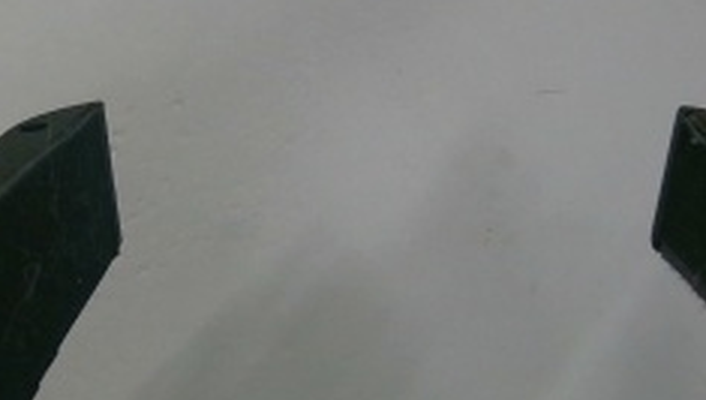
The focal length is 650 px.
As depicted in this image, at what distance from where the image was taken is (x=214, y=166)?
0.515 ft

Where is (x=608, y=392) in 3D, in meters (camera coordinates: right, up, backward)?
(0.054, -0.040, -0.140)

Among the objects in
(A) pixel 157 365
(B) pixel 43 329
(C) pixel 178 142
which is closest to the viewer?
(B) pixel 43 329

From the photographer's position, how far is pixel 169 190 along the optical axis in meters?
0.154

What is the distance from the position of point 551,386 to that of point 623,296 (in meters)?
0.027

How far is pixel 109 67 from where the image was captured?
0.167m

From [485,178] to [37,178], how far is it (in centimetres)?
10.6

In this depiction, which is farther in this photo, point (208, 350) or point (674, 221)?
point (208, 350)

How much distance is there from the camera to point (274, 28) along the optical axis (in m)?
0.174

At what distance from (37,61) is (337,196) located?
0.087 m

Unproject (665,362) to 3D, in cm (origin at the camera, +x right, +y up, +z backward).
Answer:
(6.7, -3.5, -14.3)

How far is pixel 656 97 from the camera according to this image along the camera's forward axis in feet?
0.556

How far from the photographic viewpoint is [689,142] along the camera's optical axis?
9.3 centimetres

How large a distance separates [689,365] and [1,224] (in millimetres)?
136

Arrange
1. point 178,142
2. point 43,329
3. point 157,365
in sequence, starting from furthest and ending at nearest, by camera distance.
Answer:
point 178,142 > point 157,365 > point 43,329

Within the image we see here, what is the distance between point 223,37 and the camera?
0.565 feet

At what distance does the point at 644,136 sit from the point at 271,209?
9.5cm

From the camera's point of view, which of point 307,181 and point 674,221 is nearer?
point 674,221

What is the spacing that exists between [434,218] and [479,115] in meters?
0.031

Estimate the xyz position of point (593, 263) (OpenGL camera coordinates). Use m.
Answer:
(0.055, -0.014, -0.151)

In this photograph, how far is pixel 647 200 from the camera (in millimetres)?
158

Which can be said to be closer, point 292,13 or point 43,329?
point 43,329

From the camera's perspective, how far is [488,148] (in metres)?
0.162
